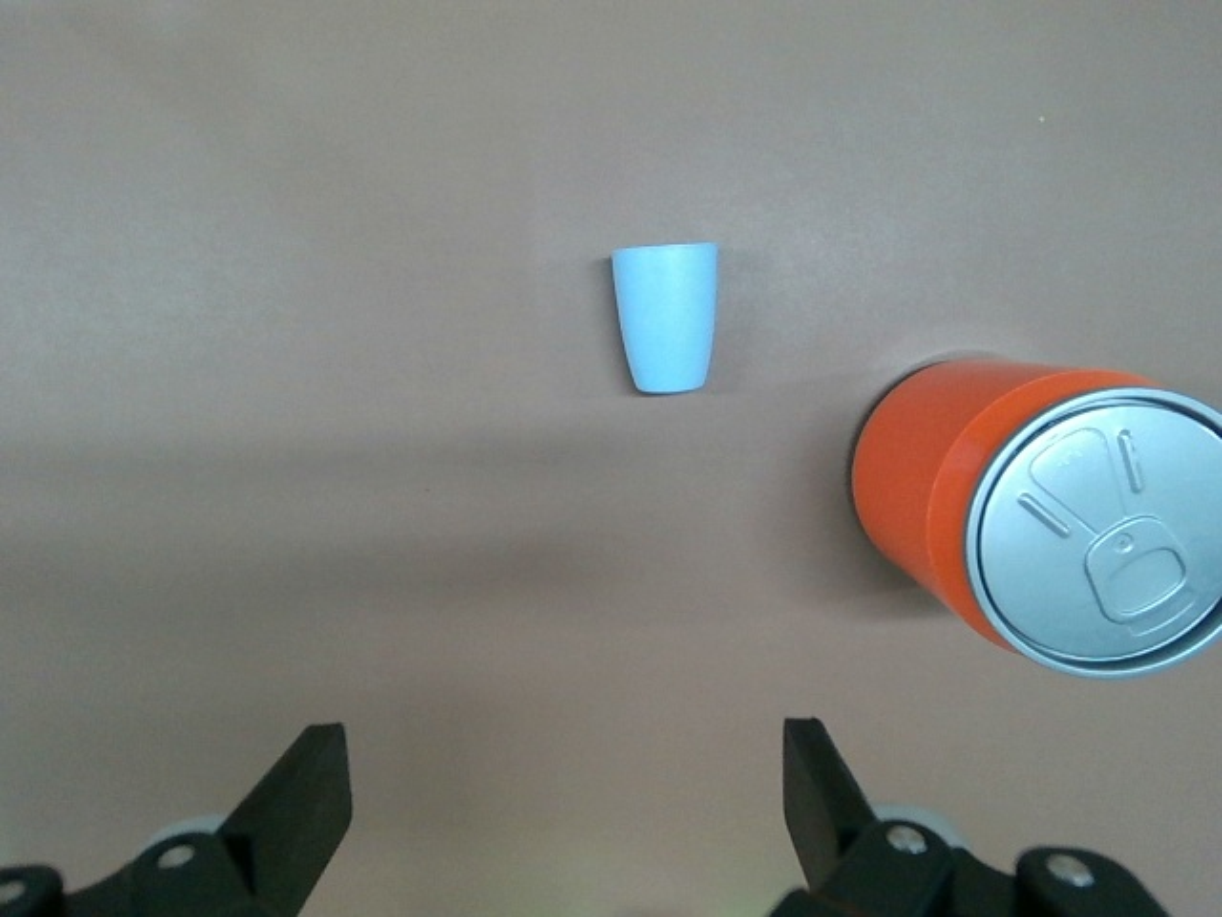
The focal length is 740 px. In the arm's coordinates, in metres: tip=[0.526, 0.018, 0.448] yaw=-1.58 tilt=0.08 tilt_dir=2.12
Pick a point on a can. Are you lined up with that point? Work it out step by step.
Can: pixel (1032, 518)
Going straight down, the gripper lands at: (633, 447)
Gap right in the image ≈ 0.226 m
Gap up in the image ≈ -0.013 m
Image right, in the arm's axes = (cos(yaw), sin(yaw)) = (cos(-1.58), sin(-1.58)) = (-0.009, -1.000)
Image up, in the arm's axes = (-sin(yaw), cos(yaw)) = (1.000, -0.009)
Move = gap right × image right + gap up × image up = 0.226 × (-0.009, -1.000) + (-0.013) × (1.000, -0.009) = (-0.015, -0.226) m
New position = tip + move = (0.526, 0.018) + (-0.015, -0.226) = (0.511, -0.208) m
Distance to move = √((-0.015)² + (-0.226)²) = 0.226 m
Lined up (within 0.02 m)? 0.226 ≥ 0.02, so no
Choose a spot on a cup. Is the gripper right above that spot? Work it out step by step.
Cup: pixel (667, 318)
Going straight down, the gripper lands at: (633, 447)
Gap right in the image ≈ 0.028 m
Gap up in the image ≈ 0.103 m
Image right, in the arm's axes = (cos(yaw), sin(yaw)) = (cos(-1.58), sin(-1.58)) = (-0.009, -1.000)
Image up, in the arm's axes = (-sin(yaw), cos(yaw)) = (1.000, -0.009)
Move = gap right × image right + gap up × image up = 0.028 × (-0.009, -1.000) + 0.103 × (1.000, -0.009) = (0.103, -0.029) m
New position = tip + move = (0.526, 0.018) + (0.103, -0.029) = (0.629, -0.011) m
Distance to move = √(0.103² + (-0.029)²) = 0.107 m
Lined up (within 0.02 m)? 0.107 ≥ 0.02, so no
